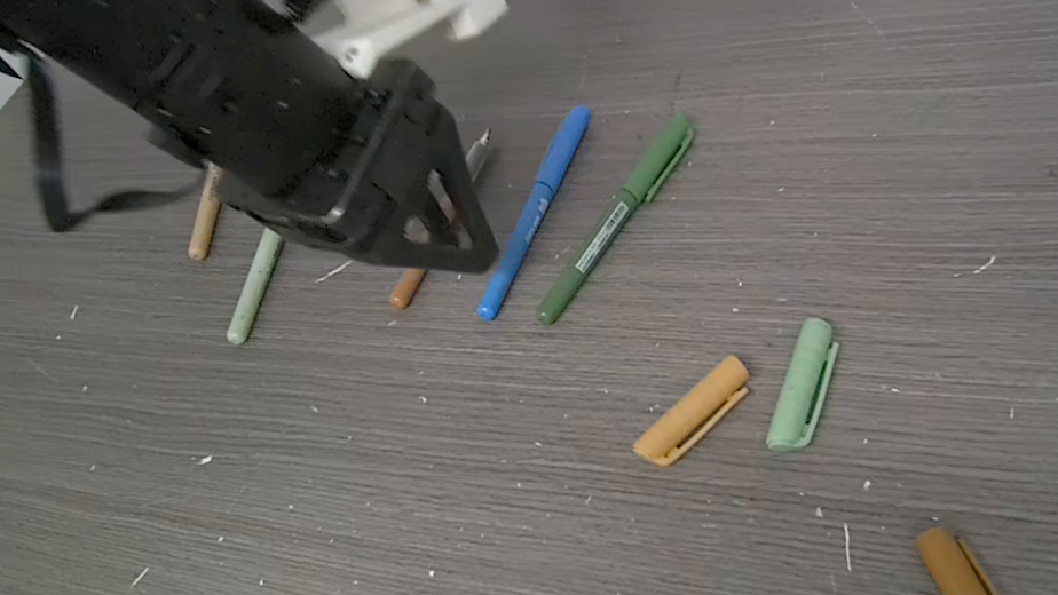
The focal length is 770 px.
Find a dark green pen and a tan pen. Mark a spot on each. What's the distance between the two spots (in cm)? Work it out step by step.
Dark green pen: at (677, 136), depth ≈ 42.2 cm
Tan pen: at (204, 245), depth ≈ 49.1 cm
Offset in the image plane ≈ 29.8 cm
Depth offset = 49.1 - 42.2 = 6.9 cm
Straight-line distance = sqrt(offset in the image plane^2 + depth offset^2) = sqrt(29.8^2 + 6.9^2) = 30.6 cm
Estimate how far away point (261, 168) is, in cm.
28.0
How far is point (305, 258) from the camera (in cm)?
46.5
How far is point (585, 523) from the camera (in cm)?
32.5
